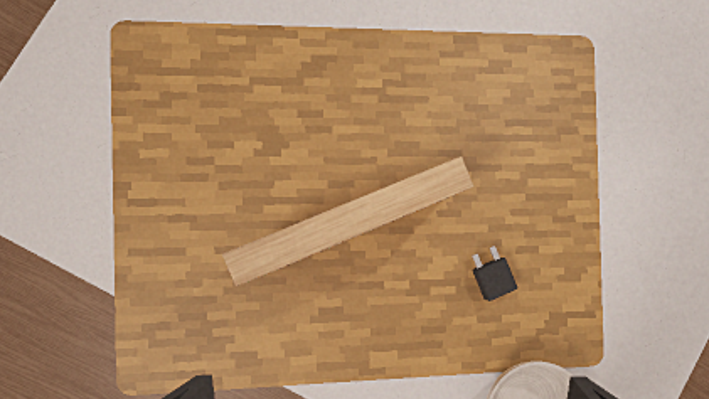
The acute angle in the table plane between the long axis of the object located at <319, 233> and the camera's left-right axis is 23 deg.
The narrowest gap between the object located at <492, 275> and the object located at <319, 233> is 69 millimeters.
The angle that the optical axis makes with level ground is 84 deg.
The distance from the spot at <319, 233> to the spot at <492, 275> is 212 millimeters.
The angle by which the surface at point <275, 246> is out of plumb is 90 deg.
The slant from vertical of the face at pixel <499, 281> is 90 deg.
